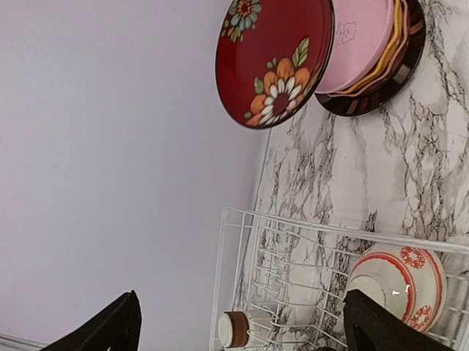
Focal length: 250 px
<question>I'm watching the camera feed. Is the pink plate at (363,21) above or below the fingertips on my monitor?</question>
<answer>above</answer>
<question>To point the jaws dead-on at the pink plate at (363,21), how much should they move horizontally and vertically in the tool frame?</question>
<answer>153 mm right, 171 mm up</answer>
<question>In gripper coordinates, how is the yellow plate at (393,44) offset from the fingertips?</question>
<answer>165 mm right, 139 mm up, 184 mm forward</answer>
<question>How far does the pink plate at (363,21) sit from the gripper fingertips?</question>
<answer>328 mm</answer>
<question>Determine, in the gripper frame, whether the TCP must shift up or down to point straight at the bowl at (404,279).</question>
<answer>down</answer>
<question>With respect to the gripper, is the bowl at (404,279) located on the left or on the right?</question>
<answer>right</answer>
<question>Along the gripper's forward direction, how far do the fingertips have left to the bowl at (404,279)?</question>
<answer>52 mm</answer>
